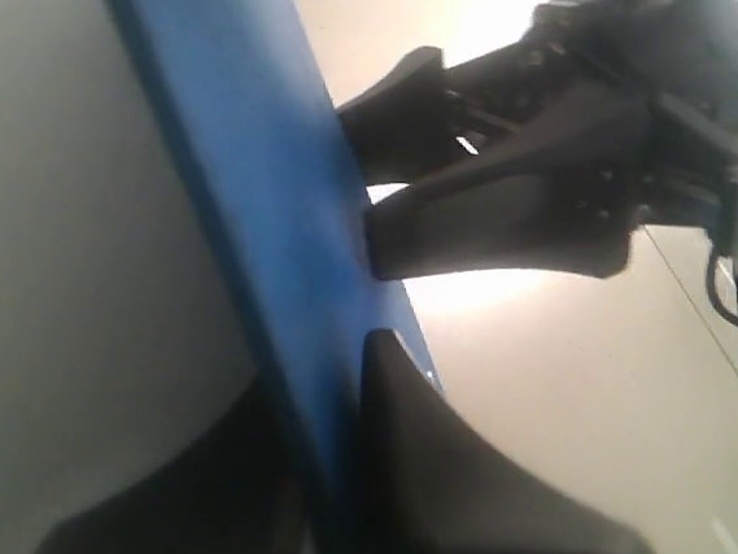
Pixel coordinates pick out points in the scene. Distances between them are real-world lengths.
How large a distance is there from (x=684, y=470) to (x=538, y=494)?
52.2cm

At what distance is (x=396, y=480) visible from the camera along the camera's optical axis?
76 mm

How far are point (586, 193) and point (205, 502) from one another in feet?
0.447

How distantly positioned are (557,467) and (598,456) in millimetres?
54

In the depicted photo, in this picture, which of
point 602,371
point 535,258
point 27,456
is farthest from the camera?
point 602,371

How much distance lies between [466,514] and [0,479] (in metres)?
0.117

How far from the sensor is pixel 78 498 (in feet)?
0.482

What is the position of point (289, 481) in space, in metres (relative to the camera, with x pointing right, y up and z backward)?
(-0.009, -0.023, -0.073)

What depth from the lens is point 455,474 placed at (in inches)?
2.89

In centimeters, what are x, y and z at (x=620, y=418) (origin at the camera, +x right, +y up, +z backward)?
(18.2, -10.1, -47.8)

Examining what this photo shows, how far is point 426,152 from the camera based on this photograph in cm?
24.0

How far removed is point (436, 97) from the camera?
229 millimetres

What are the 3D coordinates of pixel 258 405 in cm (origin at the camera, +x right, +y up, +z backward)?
(-1.5, -1.8, -8.9)

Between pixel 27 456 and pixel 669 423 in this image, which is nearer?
pixel 27 456

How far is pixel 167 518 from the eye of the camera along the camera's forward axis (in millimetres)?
59

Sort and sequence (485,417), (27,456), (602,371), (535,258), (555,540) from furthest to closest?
(602,371) > (485,417) > (535,258) > (27,456) > (555,540)

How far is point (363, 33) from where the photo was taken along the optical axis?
377 mm

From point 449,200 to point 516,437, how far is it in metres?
0.255

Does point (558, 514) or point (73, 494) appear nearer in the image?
point (558, 514)

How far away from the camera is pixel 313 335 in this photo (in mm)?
100

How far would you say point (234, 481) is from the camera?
69 mm
